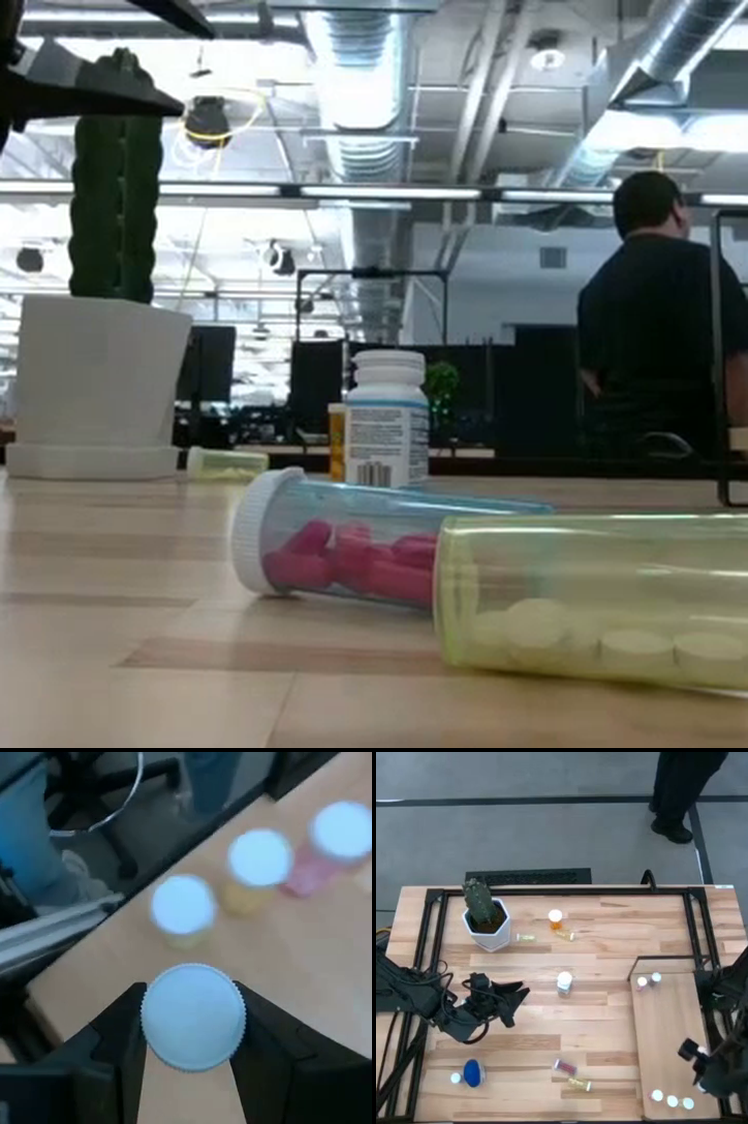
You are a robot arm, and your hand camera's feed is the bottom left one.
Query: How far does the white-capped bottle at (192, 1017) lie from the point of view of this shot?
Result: Approx. 3.2 inches.
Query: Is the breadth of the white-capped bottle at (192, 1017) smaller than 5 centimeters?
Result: Yes.
